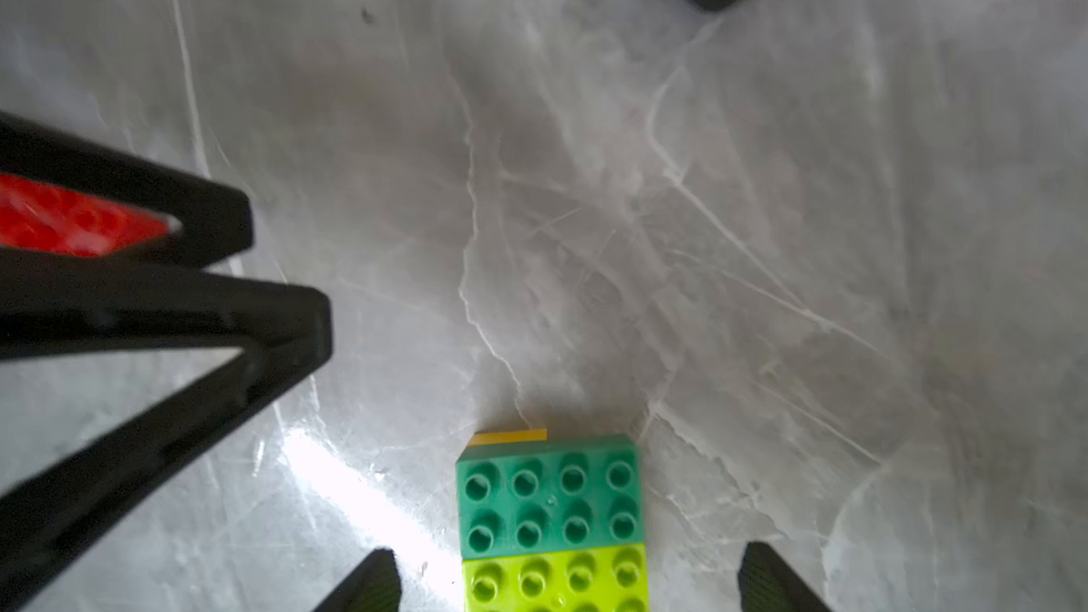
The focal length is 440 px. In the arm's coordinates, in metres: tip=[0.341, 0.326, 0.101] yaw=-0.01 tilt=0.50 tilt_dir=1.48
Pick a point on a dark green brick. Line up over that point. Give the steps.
Dark green brick: at (549, 501)
Spot straight below the gripper: (553, 489)
Error right in the picture ~ -0.001 m
Error up in the picture ~ -0.003 m
Picture right, in the arm's axes = (cos(yaw), sin(yaw)) = (cos(-0.01), sin(-0.01)) = (1.000, -0.010)
Picture up, in the arm's axes = (-sin(yaw), cos(yaw)) = (0.010, 1.000)
Move = error right * picture right + error up * picture up = -0.001 * (1.000, -0.010) + (-0.003) * (0.010, 1.000) = (-0.001, -0.003) m
Target = tip + move = (0.341, 0.326) + (-0.001, -0.003) = (0.340, 0.323) m
Length of the move = sqrt((-0.001)**2 + (-0.003)**2) = 0.003 m
Lined up before moving (within 0.02 m)? 0.003 < 0.02, so yes
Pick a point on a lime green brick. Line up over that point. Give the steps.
Lime green brick: at (555, 601)
Spot straight below the gripper: (553, 489)
Error right in the picture ~ 0.001 m
Error up in the picture ~ -0.035 m
Picture right, in the arm's axes = (cos(yaw), sin(yaw)) = (cos(-0.01), sin(-0.01)) = (1.000, -0.010)
Picture up, in the arm's axes = (-sin(yaw), cos(yaw)) = (0.010, 1.000)
Move = error right * picture right + error up * picture up = 0.001 * (1.000, -0.010) + (-0.035) * (0.010, 1.000) = (0.001, -0.035) m
Target = tip + move = (0.341, 0.326) + (0.001, -0.035) = (0.342, 0.291) m
Length of the move = sqrt(0.001**2 + (-0.035)**2) = 0.035 m
Lined up before moving (within 0.02 m)? 0.035 >= 0.02, so no
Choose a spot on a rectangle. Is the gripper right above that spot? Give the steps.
Rectangle: at (555, 545)
Spot straight below the gripper: (553, 489)
Error right in the picture ~ 0.001 m
Error up in the picture ~ -0.017 m
Picture right, in the arm's axes = (cos(yaw), sin(yaw)) = (cos(-0.01), sin(-0.01)) = (1.000, -0.010)
Picture up, in the arm's axes = (-sin(yaw), cos(yaw)) = (0.010, 1.000)
Move = error right * picture right + error up * picture up = 0.001 * (1.000, -0.010) + (-0.017) * (0.010, 1.000) = (0.001, -0.017) m
Target = tip + move = (0.341, 0.326) + (0.001, -0.017) = (0.342, 0.309) m
Length of the move = sqrt(0.001**2 + (-0.017)**2) = 0.017 m
Lined up (within 0.02 m)? 0.017 < 0.02, so yes
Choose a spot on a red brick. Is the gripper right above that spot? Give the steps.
Red brick: at (42, 221)
Spot straight below the gripper: (553, 489)
Error right in the picture ~ -0.194 m
Error up in the picture ~ 0.088 m
Picture right, in the arm's axes = (cos(yaw), sin(yaw)) = (cos(-0.01), sin(-0.01)) = (1.000, -0.010)
Picture up, in the arm's axes = (-sin(yaw), cos(yaw)) = (0.010, 1.000)
Move = error right * picture right + error up * picture up = -0.194 * (1.000, -0.010) + 0.088 * (0.010, 1.000) = (-0.193, 0.090) m
Target = tip + move = (0.341, 0.326) + (-0.193, 0.090) = (0.148, 0.416) m
Length of the move = sqrt((-0.193)**2 + 0.090**2) = 0.213 m
Lined up (within 0.02 m)? 0.213 >= 0.02, so no
